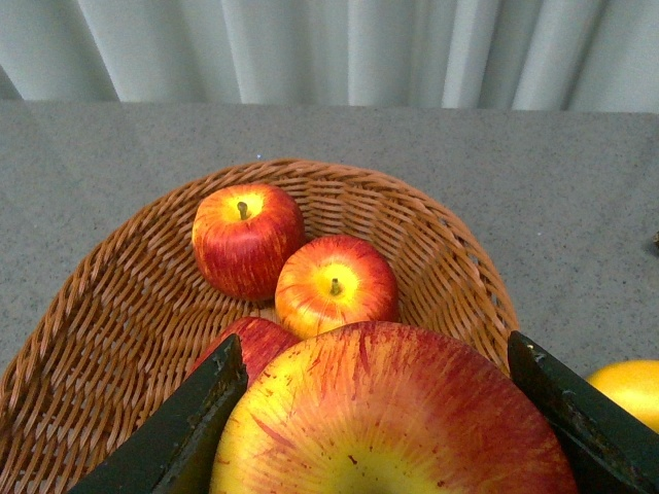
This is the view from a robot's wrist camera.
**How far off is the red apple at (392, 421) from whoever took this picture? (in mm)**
Roughly 69 mm.

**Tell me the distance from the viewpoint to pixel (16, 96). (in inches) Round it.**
Close to 22 in.

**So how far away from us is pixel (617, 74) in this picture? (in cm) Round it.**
I'd say 44 cm.

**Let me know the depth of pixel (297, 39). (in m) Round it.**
I'd say 0.47 m.

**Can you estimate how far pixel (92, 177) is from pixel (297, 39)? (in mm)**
Approximately 271 mm.

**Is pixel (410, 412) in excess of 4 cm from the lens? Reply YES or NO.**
YES

